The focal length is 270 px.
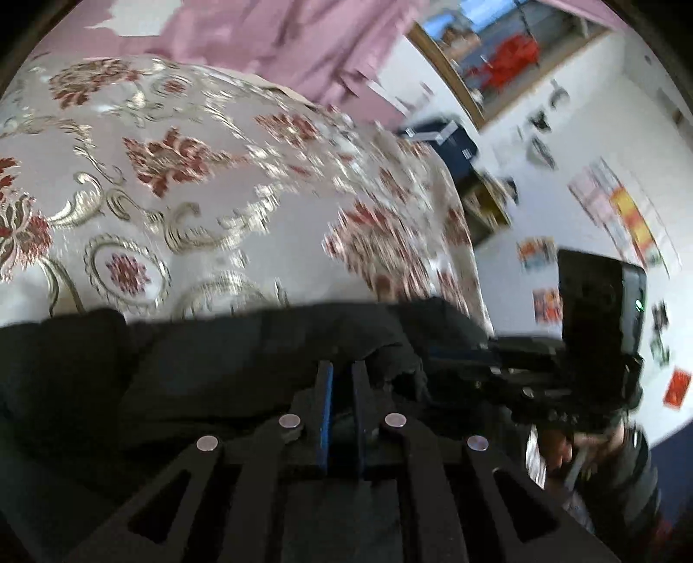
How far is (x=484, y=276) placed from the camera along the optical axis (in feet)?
6.694

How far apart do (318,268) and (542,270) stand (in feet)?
7.318

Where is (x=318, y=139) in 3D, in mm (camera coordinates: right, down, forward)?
(-48, -337, 481)

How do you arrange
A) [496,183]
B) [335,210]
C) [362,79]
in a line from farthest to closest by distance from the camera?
[496,183]
[362,79]
[335,210]

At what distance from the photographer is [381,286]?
252 mm

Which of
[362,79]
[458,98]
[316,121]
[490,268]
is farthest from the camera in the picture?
[490,268]

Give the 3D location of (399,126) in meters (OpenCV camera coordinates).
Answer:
(0.258, -0.790, 0.998)

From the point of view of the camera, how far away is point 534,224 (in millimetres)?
1707

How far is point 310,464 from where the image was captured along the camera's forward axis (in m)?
0.058

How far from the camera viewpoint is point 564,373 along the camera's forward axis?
12.5cm

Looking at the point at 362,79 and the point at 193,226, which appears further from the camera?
the point at 362,79

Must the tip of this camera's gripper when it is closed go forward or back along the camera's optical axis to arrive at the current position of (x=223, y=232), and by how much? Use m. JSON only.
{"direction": "forward", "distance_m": 0.076}

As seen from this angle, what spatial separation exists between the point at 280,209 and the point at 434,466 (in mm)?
235

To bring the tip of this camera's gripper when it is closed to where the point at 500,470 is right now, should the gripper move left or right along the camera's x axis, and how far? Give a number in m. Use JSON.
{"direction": "right", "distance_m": 0.041}

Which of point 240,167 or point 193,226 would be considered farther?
point 240,167

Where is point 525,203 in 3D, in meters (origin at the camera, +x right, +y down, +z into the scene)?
(1.516, -0.816, 1.727)

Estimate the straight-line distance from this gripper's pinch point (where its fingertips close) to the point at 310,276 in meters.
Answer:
0.106

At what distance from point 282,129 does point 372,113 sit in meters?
0.649

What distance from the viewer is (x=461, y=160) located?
36.86 inches

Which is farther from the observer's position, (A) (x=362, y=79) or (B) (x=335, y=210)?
(A) (x=362, y=79)

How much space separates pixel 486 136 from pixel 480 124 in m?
0.150

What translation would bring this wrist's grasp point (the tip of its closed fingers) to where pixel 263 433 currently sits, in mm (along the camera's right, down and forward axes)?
(-23, 3, -62)

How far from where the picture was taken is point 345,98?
74.0cm

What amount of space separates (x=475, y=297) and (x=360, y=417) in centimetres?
77.6

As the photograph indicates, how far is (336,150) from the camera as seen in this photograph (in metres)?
0.564

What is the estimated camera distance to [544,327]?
1744mm

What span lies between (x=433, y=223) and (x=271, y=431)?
87.7 centimetres
